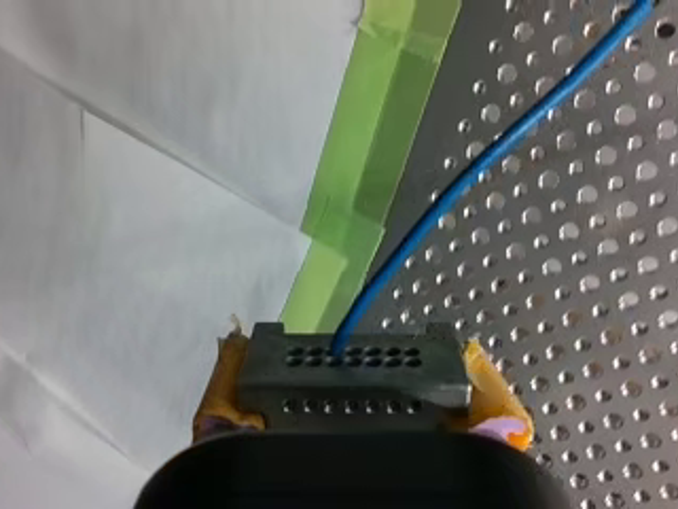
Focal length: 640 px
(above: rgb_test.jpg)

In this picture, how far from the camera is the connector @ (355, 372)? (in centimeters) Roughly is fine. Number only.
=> 12
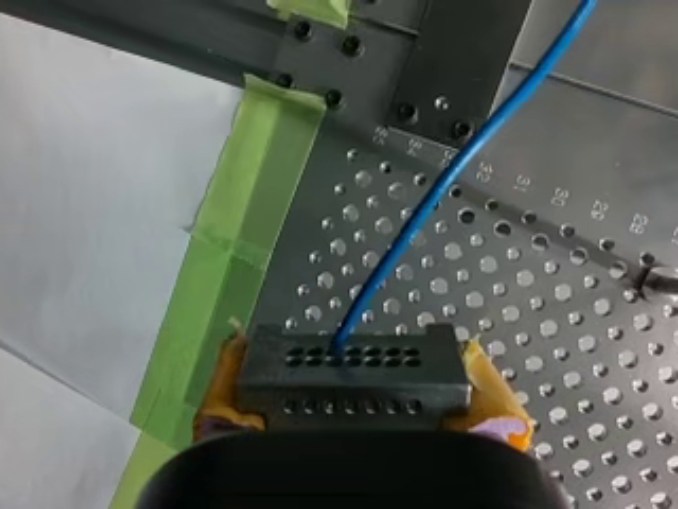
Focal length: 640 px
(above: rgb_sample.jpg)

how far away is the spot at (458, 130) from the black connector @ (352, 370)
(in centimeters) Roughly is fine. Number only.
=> 24
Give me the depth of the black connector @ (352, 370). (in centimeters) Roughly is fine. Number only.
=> 12
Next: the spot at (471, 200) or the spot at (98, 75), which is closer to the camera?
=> spot at (471, 200)
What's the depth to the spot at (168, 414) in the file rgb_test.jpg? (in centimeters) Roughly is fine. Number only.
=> 47
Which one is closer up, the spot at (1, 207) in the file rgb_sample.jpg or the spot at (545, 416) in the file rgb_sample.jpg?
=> spot at (545, 416) in the file rgb_sample.jpg
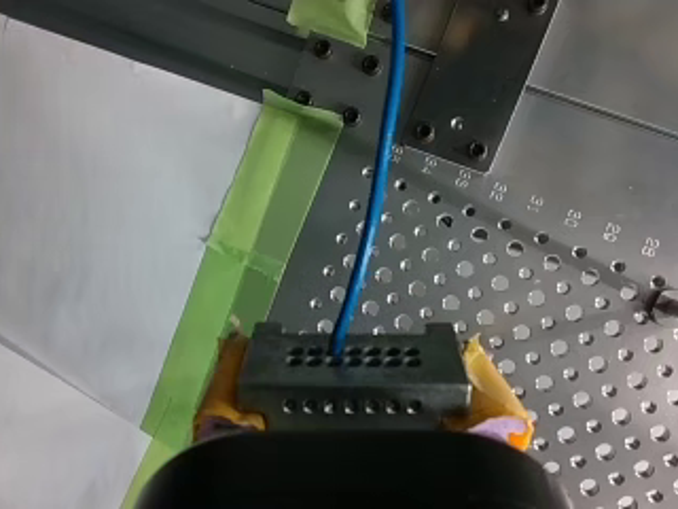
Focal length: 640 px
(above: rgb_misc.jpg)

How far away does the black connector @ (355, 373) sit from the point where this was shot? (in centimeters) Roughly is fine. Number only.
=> 11
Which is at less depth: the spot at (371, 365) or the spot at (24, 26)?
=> spot at (371, 365)
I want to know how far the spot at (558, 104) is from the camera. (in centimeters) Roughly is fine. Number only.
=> 34
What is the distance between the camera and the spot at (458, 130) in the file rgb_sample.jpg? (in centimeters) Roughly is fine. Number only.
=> 34
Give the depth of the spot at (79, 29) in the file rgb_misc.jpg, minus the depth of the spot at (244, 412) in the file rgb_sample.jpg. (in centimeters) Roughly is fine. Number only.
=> 30
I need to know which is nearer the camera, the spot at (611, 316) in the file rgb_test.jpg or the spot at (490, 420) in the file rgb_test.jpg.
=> spot at (490, 420) in the file rgb_test.jpg
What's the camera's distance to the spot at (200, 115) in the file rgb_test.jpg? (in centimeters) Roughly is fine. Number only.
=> 41
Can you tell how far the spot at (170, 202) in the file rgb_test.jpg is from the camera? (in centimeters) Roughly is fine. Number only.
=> 43
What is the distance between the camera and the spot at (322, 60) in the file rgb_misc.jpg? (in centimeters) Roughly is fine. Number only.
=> 37
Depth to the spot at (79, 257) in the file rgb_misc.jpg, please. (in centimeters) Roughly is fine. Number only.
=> 40
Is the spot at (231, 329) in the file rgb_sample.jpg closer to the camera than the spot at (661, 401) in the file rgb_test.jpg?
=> No
